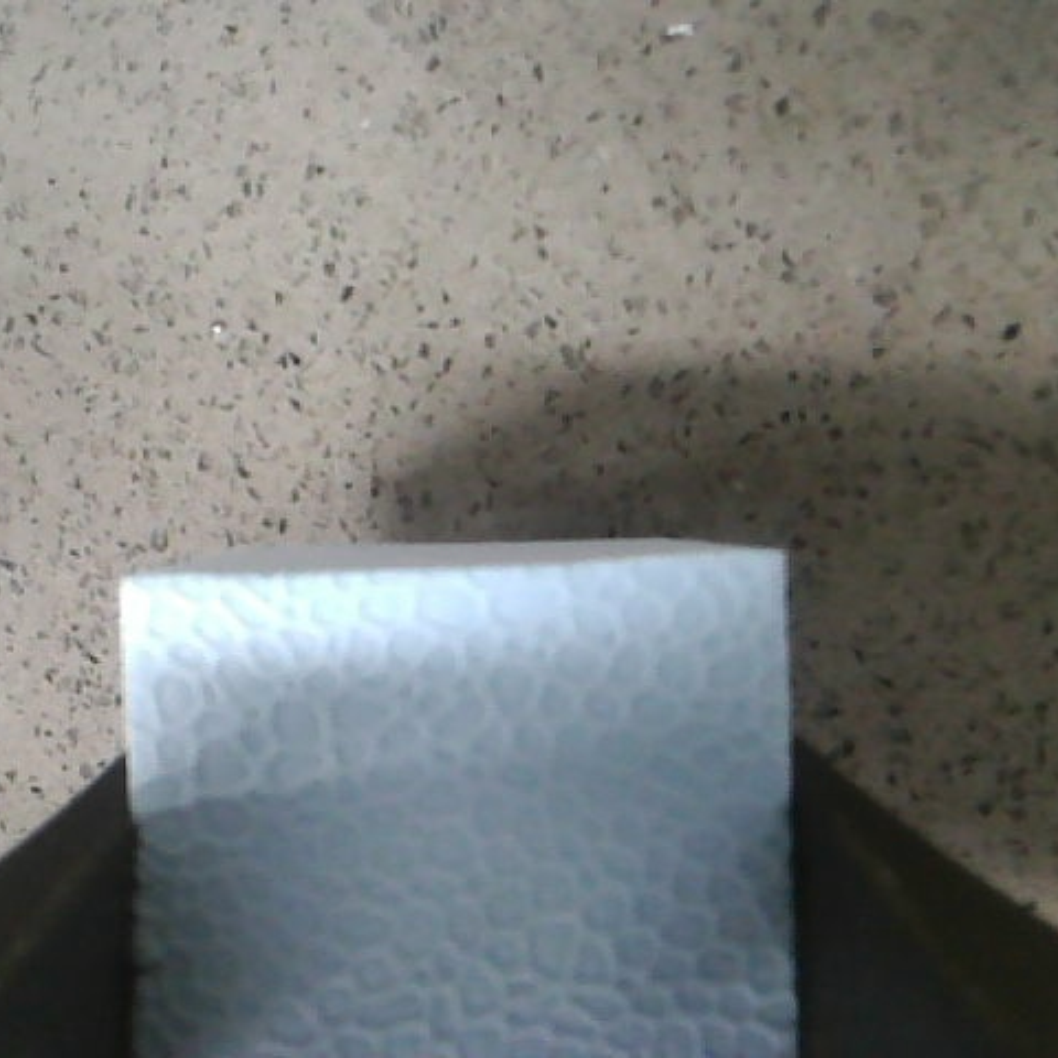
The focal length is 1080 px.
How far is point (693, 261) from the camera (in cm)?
16.5
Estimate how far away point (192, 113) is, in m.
0.189
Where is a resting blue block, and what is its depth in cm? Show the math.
Position in the image: (459, 794)
Edges: (132, 810), (786, 798)
Apparent span = sqrt((786 - 132)^2 + (810 - 798)^2) = 654 px
Physical span: about 5.7 cm
Distance from the camera = focal length * physical span / apparent span = 1080 * 5.7 / 654 = 9.4 cm
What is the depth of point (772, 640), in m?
0.097
